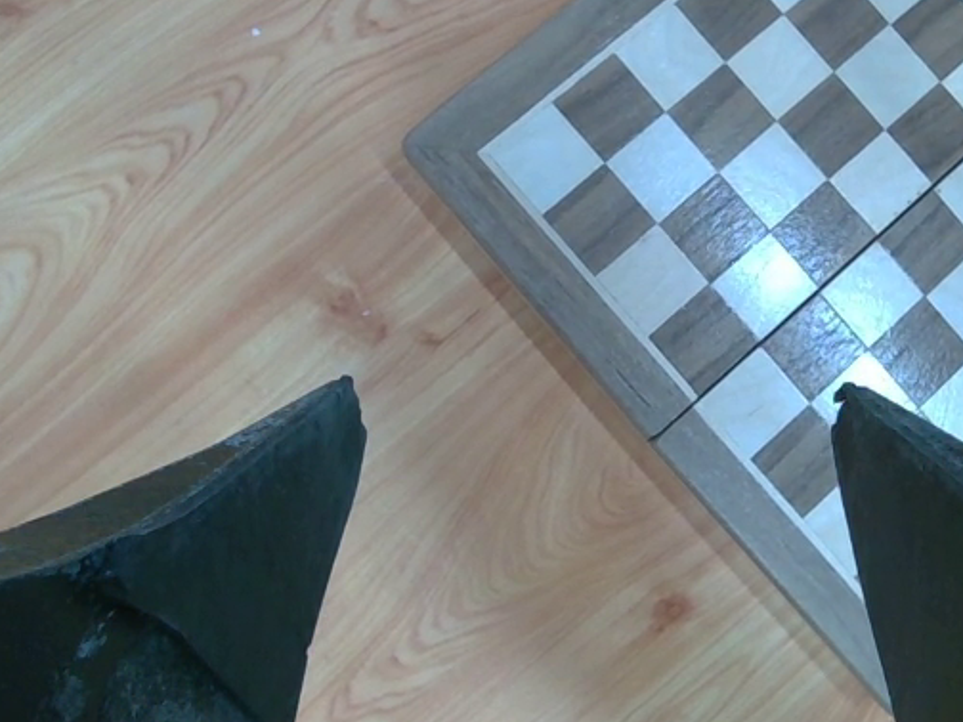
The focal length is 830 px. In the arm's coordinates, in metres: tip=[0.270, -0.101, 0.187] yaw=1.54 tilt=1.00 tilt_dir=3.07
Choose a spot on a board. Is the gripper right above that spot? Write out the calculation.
Board: pixel (845, 132)
Going straight down, the gripper lands at: (574, 395)
Error right in the picture ≈ 0.102 m
Error up in the picture ≈ 0.101 m
Picture right, in the arm's axes = (cos(yaw), sin(yaw)) = (cos(1.54), sin(1.54)) = (0.031, 1.000)
Picture up, in the arm's axes = (-sin(yaw), cos(yaw)) = (-1.000, 0.031)
Move = error right × picture right + error up × picture up = 0.102 × (0.031, 1.000) + 0.101 × (-1.000, 0.031) = (-0.098, 0.105) m
New position = tip + move = (0.270, -0.101) + (-0.098, 0.105) = (0.172, 0.004) m
Length of the move = √((-0.098)² + 0.105²) = 0.144 m
Lined up (within 0.02 m)? 0.144 ≥ 0.02, so no
